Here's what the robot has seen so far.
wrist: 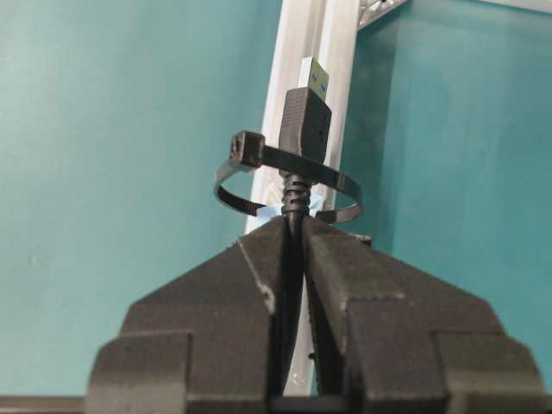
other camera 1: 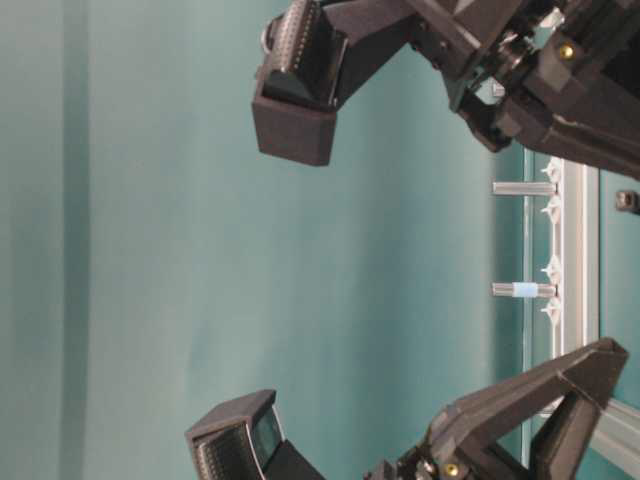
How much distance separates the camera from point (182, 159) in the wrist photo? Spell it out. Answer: twenty-two centimetres
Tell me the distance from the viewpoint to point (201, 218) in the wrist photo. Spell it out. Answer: twenty-two centimetres
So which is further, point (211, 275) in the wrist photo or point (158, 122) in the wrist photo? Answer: point (158, 122) in the wrist photo
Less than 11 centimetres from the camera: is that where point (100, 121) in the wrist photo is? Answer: no
